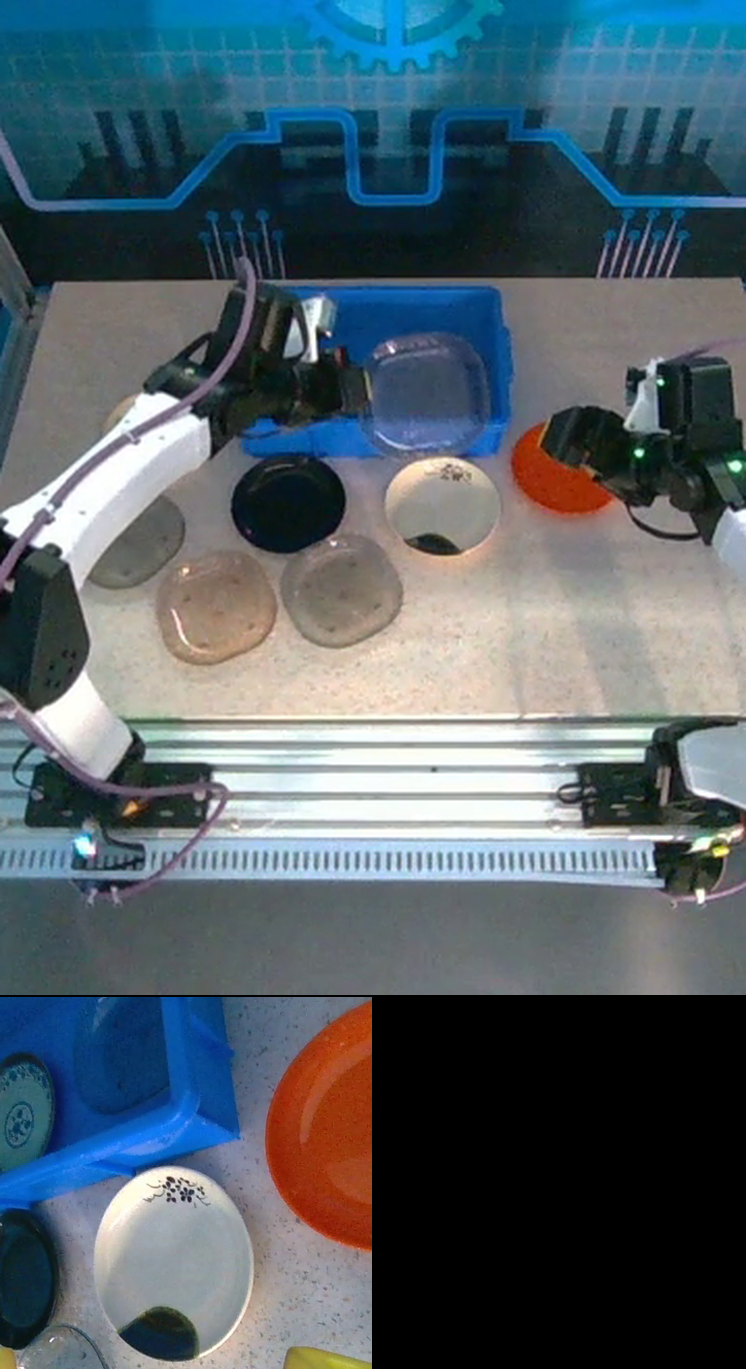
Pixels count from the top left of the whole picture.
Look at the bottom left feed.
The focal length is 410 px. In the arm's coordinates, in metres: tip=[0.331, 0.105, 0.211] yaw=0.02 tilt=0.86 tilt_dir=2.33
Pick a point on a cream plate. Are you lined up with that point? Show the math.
Cream plate: at (173, 1261)
Where the gripper would land if lowered straight down: (347, 1307)
Gap right in the image ≈ -0.129 m
Gap up in the image ≈ 0.032 m
Image right, in the arm's axes = (cos(yaw), sin(yaw)) = (cos(0.02), sin(0.02)) = (1.000, 0.020)
Image up, in the arm's axes = (-sin(yaw), cos(yaw)) = (-0.020, 1.000)
Move = gap right × image right + gap up × image up = -0.129 × (1.000, 0.020) + 0.032 × (-0.020, 1.000) = (-0.130, 0.029) m
Goal = tip + move = (0.331, 0.105) + (-0.130, 0.029) = (0.201, 0.134) m
Distance to move = √((-0.130)² + 0.029²) = 0.133 m
Lined up (within 0.02 m)? 0.133 ≥ 0.02, so no
